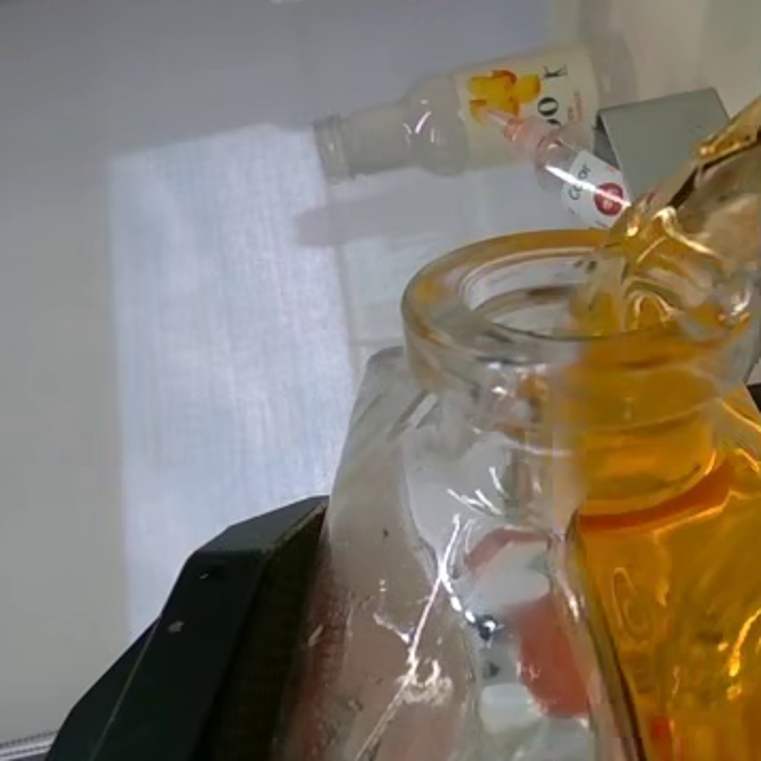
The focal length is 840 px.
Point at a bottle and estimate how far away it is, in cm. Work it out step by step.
Location: (438, 132)
Edge pixels: (320, 151), (629, 81)
Apparent size = √((629 − 320)² + (151 − 81)²) = 317 px
Physical size ≈ 19.2 cm
Distance from the camera = focal length × physical size / apparent size = 840 × 19.2 / 317 = 50.9 cm
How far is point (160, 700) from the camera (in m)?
0.062
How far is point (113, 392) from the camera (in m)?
0.641
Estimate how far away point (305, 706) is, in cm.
7.1
